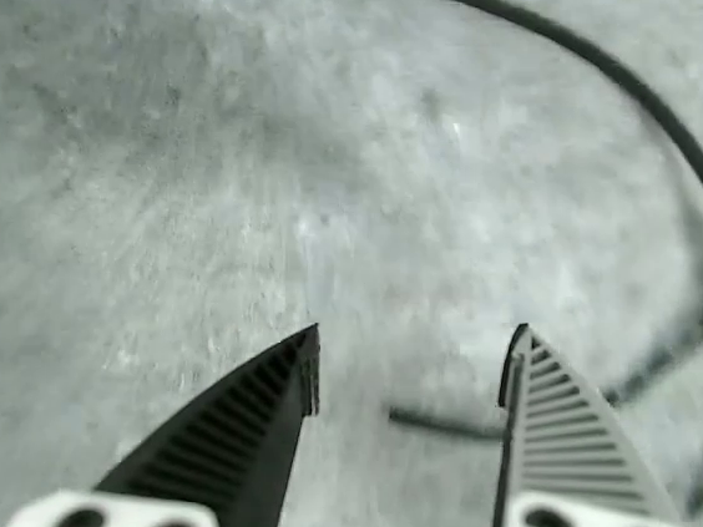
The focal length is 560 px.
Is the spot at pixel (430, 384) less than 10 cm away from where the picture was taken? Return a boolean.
False
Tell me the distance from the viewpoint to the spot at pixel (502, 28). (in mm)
The camera sees the spot at pixel (502, 28) at a depth of 152 mm.
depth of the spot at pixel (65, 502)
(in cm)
In this image, the depth of the spot at pixel (65, 502) is roughly 7 cm.
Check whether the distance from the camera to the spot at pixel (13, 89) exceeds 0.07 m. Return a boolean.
True
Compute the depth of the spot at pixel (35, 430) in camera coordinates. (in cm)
Seen from the camera, the spot at pixel (35, 430) lies at a depth of 19 cm.
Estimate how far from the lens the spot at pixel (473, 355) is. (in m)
Looking through the camera, the spot at pixel (473, 355) is about 0.18 m away.
